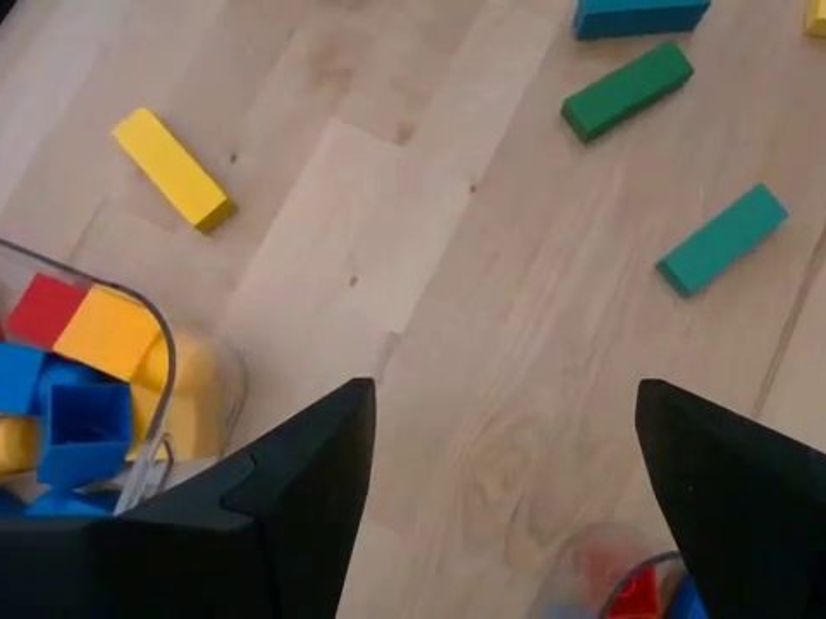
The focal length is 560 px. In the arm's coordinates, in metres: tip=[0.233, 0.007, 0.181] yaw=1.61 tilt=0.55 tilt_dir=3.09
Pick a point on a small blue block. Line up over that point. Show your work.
Small blue block: pixel (88, 420)
Going straight down, the gripper lands at: (454, 422)
Gap right in the picture ≈ -0.173 m
Gap up in the picture ≈ 0.001 m
Picture right, in the arm's axes = (cos(yaw), sin(yaw)) = (cos(1.61), sin(1.61)) = (-0.039, 0.999)
Picture up, in the arm's axes = (-sin(yaw), cos(yaw)) = (-0.999, -0.039)
Move = gap right × picture right + gap up × picture up = -0.173 × (-0.039, 0.999) + 0.001 × (-0.999, -0.039) = (0.006, -0.173) m
Goal = tip + move = (0.233, 0.007) + (0.006, -0.173) = (0.239, -0.166) m
Distance to move = √(0.006² + (-0.173)²) = 0.173 m
Lined up before the move (within 0.02 m)? 0.173 ≥ 0.02, so no
